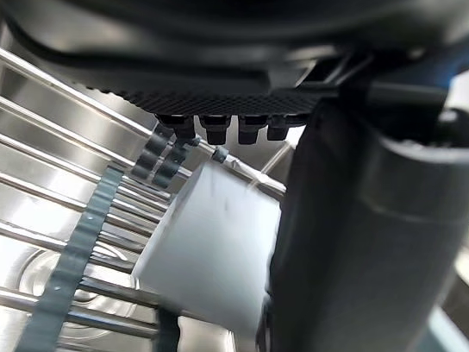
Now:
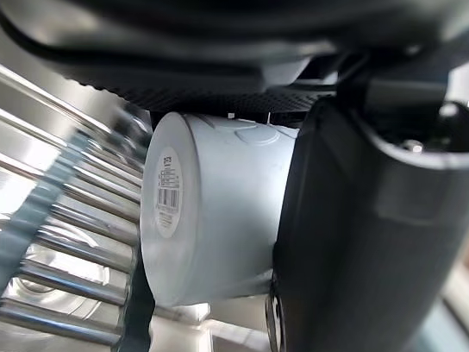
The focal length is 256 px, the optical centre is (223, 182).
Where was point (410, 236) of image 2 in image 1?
on the gripper
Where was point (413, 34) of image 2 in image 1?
on the gripper
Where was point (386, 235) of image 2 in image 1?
on the gripper
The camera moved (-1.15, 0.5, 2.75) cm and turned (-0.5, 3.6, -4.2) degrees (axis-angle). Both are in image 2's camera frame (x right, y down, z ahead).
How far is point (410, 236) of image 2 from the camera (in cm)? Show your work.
Match in image 1: it moves with the camera, so can't triangulate
Estimated depth ≈ 4.5 cm
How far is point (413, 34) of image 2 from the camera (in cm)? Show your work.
Match in image 1: it moves with the camera, so can't triangulate
Estimated depth ≈ 4.3 cm
